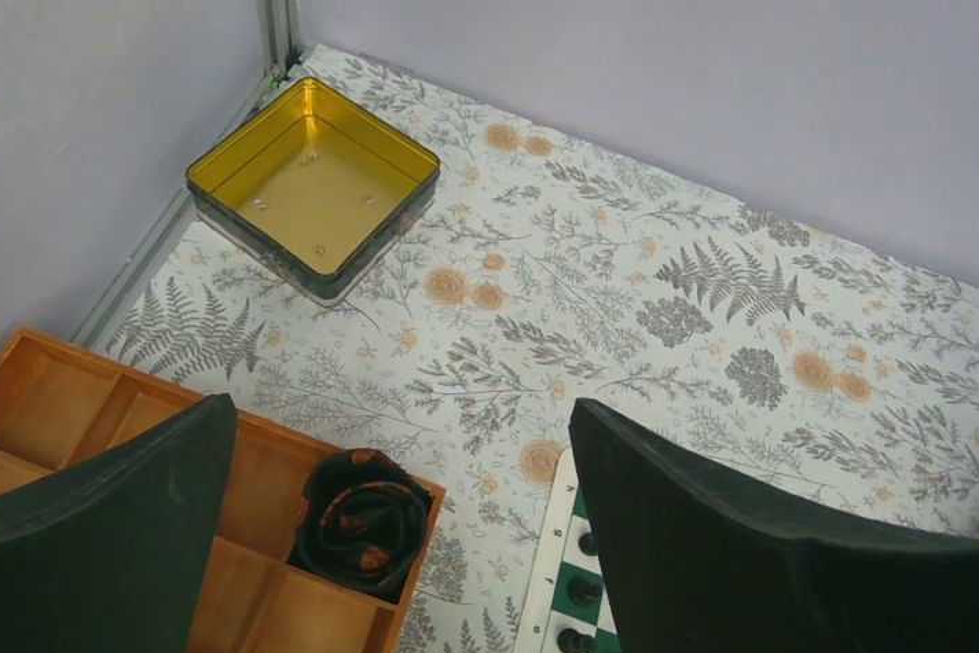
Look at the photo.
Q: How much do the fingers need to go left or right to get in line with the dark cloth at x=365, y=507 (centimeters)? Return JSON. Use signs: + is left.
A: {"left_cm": 3.2}
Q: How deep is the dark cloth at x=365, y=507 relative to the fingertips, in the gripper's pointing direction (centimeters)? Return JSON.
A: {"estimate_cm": 9.0}
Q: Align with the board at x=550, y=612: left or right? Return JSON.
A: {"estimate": "right"}
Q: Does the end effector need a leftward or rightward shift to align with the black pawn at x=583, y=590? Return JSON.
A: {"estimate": "right"}
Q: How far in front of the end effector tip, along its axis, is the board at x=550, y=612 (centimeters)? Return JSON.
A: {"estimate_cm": 4.3}
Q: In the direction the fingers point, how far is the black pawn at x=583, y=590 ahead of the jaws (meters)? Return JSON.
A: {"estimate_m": 0.058}
